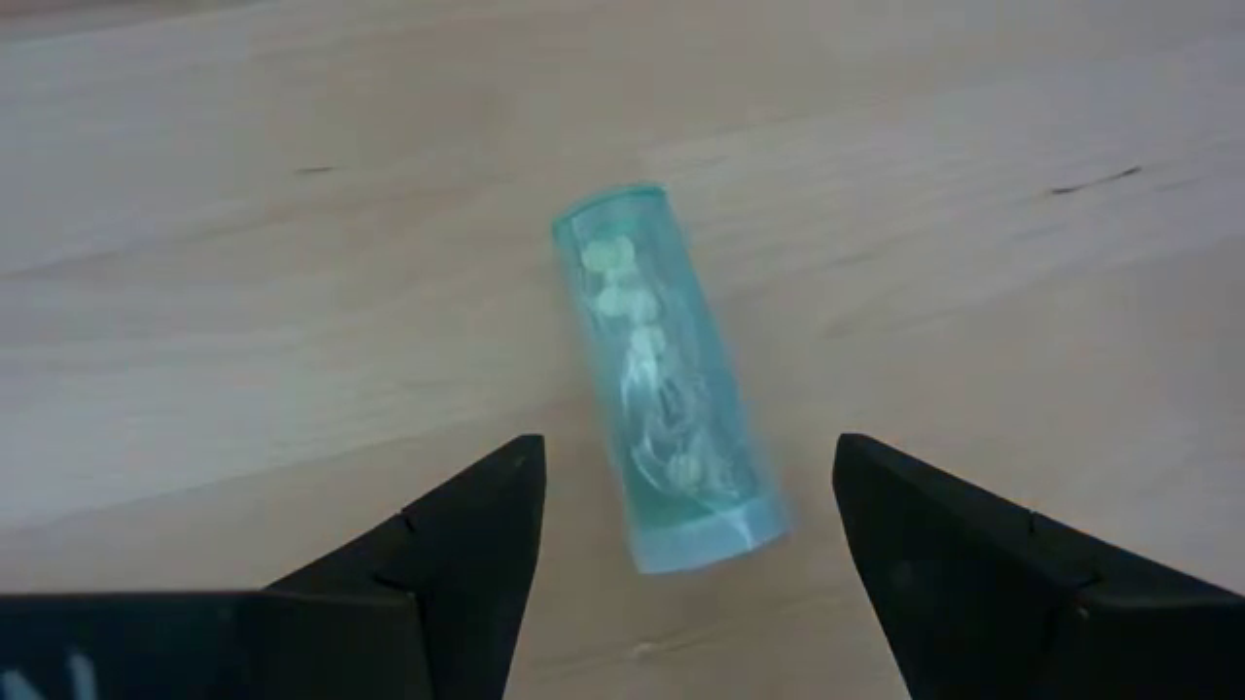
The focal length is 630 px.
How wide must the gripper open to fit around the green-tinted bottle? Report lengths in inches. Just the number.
1

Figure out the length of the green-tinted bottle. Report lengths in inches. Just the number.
3

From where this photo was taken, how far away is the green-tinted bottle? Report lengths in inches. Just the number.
4

